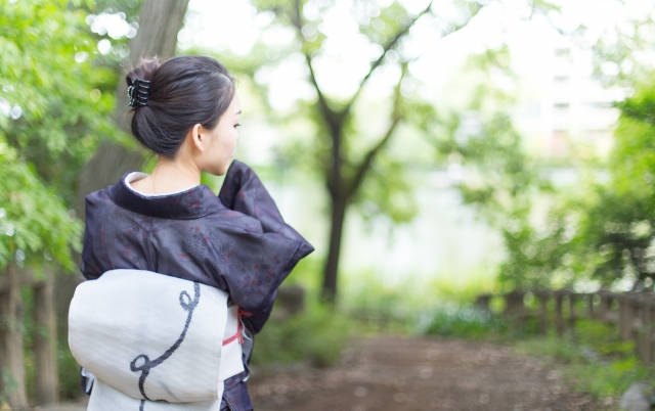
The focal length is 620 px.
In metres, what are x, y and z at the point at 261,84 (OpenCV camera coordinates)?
(-0.97, -1.78, 9.08)

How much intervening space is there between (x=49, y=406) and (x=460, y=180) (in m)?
7.00

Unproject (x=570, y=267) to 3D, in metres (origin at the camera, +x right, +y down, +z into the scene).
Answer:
(2.98, 0.76, 7.58)

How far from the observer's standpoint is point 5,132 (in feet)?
9.95

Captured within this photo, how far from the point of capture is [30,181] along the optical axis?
253cm

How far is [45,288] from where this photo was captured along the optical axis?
3.32 m

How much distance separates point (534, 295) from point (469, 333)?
1.05 m

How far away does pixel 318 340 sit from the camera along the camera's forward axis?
6.40m

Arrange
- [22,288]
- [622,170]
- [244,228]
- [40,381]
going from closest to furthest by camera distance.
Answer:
[244,228], [40,381], [22,288], [622,170]

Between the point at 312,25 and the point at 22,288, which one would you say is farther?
the point at 312,25

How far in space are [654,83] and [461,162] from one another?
5.38m

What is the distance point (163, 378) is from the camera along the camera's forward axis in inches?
54.3

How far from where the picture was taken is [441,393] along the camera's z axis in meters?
4.46

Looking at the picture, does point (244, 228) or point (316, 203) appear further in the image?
point (316, 203)

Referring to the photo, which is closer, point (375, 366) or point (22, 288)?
point (22, 288)

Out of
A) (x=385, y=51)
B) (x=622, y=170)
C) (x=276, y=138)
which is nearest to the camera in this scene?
(x=622, y=170)

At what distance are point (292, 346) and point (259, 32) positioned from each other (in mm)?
4343

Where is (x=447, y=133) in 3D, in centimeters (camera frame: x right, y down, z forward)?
(173, -104, 891)

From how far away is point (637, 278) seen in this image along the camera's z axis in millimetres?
4922

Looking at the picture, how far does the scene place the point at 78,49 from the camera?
9.23 feet

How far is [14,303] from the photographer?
306 cm

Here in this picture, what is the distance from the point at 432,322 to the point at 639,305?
16.2 ft

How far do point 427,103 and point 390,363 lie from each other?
13.3ft
